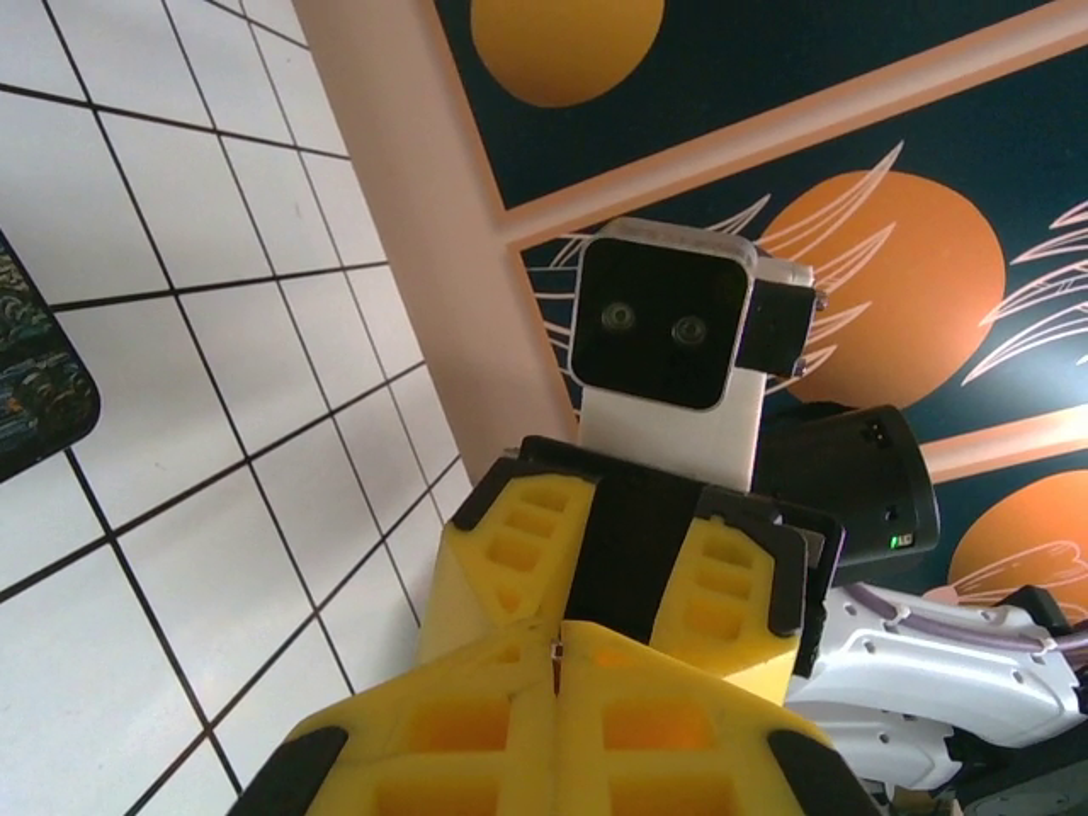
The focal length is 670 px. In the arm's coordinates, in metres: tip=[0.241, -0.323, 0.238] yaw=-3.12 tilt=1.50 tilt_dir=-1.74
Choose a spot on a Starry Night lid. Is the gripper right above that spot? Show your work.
Starry Night lid: pixel (34, 366)
Going straight down, the gripper lands: left of the image
Gap right in the image ≈ -0.036 m (measured in the arm's xy plane; from this camera angle, the point appears right of the landing spot)
Gap up in the image ≈ 0.100 m
Image right, in the arm's axes = (cos(yaw), sin(yaw)) = (cos(-3.12), sin(-3.12)) = (-1.000, -0.022)
Image up, in the arm's axes = (-sin(yaw), cos(yaw)) = (0.022, -1.000)
Move = gap right × image right + gap up × image up = -0.036 × (-1.000, -0.022) + 0.100 × (0.022, -1.000) = (0.038, -0.099) m
New position = tip + move = (0.241, -0.323) + (0.038, -0.099) = (0.279, -0.422) m
Length of the move = √(0.038² + (-0.099)²) = 0.106 m
Lined up (within 0.02 m)? 0.106 ≥ 0.02, so no
